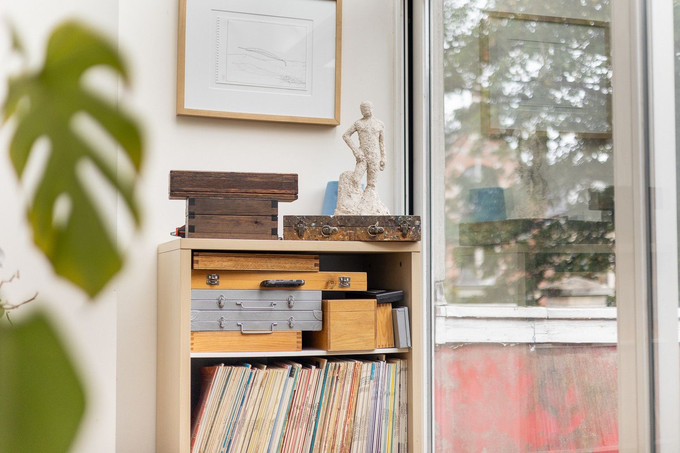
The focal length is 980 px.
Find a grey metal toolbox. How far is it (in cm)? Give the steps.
Pixel: (255, 299)
Endpoints: (191, 299), (320, 300)
Apparent size = sqrt((320 - 191)^2 + (300 - 299)^2) = 129 px
True size: about 31.3 cm
Distance = focal length * true size / apparent size = 980 * 31.3 / 129 = 237.8 cm
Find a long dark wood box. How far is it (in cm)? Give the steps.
Pixel: (352, 227)
Endpoints: (284, 227), (420, 227)
Apparent size = 420 - 284 = 136 px
True size: about 33.9 cm
Distance = focal length * true size / apparent size = 980 * 33.9 / 136 = 244.3 cm
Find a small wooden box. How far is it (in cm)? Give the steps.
Pixel: (245, 342)
Endpoints: (190, 344), (300, 341)
Apparent size = sqrt((300 - 190)^2 + (344 - 341)^2) = 110 px
True size: about 26.5 cm
Distance = focal length * true size / apparent size = 980 * 26.5 / 110 = 236.1 cm
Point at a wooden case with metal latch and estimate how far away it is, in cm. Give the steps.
Pixel: (277, 280)
Endpoints: (191, 278), (365, 281)
Apparent size = sqrt((365 - 191)^2 + (281 - 278)^2) = 174 px
True size: about 42.5 cm
Distance = focal length * true size / apparent size = 980 * 42.5 / 174 = 239.4 cm
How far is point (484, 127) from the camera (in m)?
2.50
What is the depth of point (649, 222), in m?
2.00
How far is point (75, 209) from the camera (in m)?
0.94
